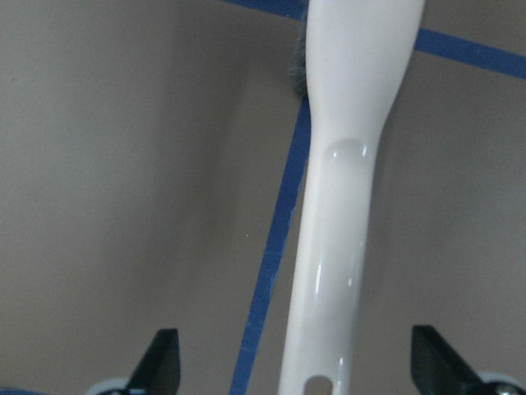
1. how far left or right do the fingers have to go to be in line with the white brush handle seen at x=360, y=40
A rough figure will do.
Right by 2 centimetres
